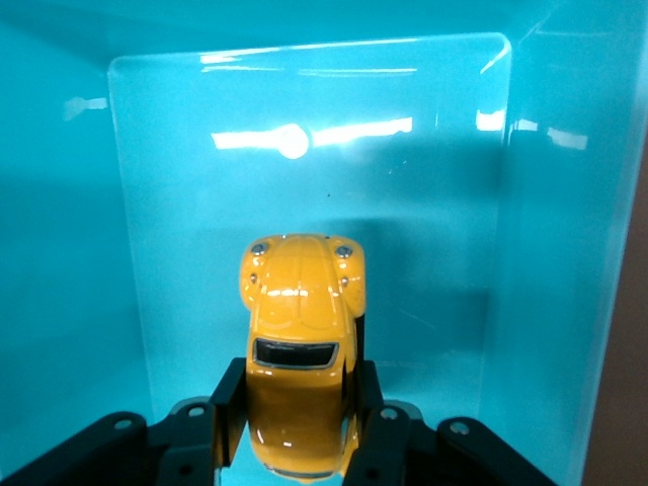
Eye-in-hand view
the point at (389, 79) z-depth ... 8 in.
the point at (259, 112) observed depth ... 9 in.
measured depth of the point at (583, 187) ... 5 in.
the point at (465, 79) distance from lens ... 8 in.
